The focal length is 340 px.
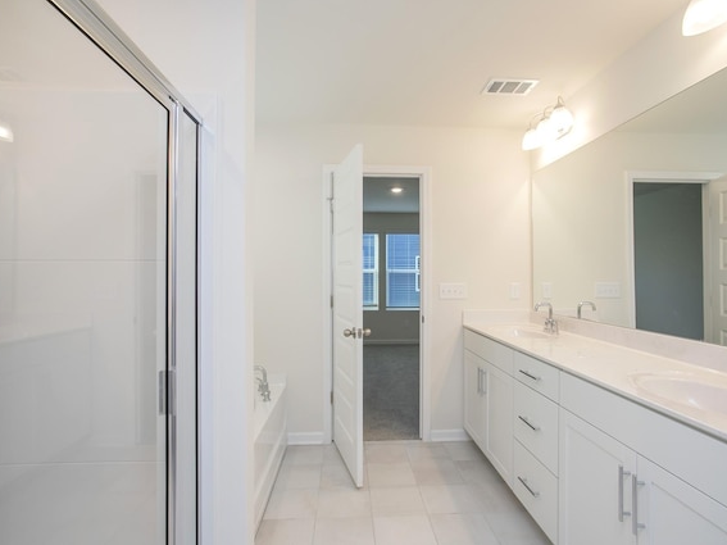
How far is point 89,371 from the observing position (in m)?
0.98

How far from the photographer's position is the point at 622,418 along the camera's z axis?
1.07 metres

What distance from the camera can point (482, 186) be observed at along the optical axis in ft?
8.76

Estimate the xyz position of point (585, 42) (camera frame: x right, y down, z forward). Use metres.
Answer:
(1.11, -1.15, 1.69)

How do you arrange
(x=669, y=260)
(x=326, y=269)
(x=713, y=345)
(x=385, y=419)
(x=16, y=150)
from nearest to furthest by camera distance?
(x=16, y=150) < (x=713, y=345) < (x=669, y=260) < (x=326, y=269) < (x=385, y=419)

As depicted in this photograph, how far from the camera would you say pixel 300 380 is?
8.48ft

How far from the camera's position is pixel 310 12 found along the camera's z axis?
1.51m

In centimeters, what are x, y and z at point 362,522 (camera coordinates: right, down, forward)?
(0, 126, 173)

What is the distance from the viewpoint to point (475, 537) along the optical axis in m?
1.61

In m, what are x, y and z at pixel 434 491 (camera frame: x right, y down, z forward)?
(0.41, 1.27, 1.97)

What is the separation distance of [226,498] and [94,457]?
0.41m

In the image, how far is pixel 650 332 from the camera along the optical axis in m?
1.62

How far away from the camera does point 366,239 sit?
6.42m

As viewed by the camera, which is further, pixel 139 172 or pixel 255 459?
pixel 255 459

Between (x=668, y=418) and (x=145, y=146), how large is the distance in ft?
5.53

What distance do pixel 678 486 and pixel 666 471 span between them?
0.04 metres

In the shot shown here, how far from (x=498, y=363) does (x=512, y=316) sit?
761 mm

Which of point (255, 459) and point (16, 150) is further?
point (255, 459)

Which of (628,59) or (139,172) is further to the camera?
(628,59)

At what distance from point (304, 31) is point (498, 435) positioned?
239 cm

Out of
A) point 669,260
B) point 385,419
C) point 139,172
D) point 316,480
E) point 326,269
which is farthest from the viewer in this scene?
point 385,419

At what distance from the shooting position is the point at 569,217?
7.45 ft

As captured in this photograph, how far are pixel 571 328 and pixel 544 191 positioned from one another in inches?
40.0
